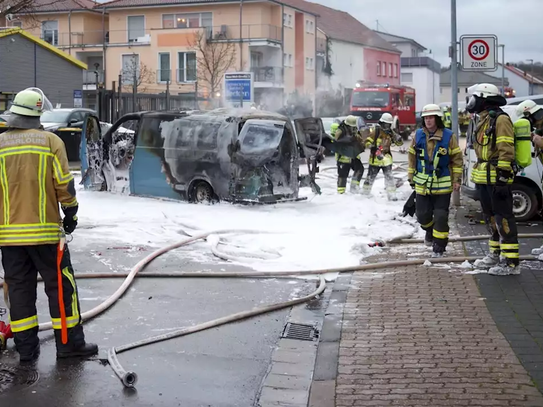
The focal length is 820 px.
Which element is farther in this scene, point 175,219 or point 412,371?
point 175,219

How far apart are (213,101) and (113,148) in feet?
83.4

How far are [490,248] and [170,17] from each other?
45961mm

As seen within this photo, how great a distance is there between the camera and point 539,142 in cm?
888

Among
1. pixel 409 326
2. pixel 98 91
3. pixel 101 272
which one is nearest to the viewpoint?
pixel 409 326

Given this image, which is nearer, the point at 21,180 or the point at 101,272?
the point at 21,180

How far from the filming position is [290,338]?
621 centimetres

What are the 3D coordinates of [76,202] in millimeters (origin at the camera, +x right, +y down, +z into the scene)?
(-1344, -4, 5595)

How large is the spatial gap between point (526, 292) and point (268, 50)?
45.4m

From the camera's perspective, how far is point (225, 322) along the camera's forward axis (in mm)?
6480

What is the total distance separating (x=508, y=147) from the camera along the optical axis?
8.24 metres

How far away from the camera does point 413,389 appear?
16.1 feet

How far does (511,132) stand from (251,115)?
231 inches

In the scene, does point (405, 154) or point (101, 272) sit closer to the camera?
point (101, 272)

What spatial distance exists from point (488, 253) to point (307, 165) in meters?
5.41

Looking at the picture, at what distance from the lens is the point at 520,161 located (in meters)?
8.35

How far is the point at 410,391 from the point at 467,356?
0.83 m

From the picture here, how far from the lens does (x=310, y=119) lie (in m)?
15.7

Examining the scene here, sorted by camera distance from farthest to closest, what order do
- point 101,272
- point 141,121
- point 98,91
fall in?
point 98,91 > point 141,121 > point 101,272

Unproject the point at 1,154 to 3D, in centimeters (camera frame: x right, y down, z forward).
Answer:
(-178, -33, 535)

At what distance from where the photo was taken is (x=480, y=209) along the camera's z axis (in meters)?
14.0

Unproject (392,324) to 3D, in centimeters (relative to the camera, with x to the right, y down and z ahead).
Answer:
(95, 95, 646)

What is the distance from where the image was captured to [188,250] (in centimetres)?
991
